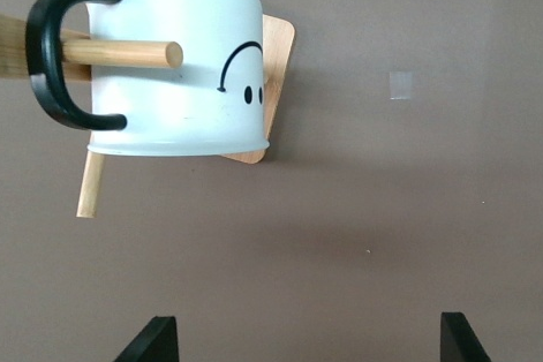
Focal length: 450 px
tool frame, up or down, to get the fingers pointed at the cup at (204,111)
up
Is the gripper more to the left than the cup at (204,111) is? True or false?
false
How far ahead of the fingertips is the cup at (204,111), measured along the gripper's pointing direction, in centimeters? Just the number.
5.5
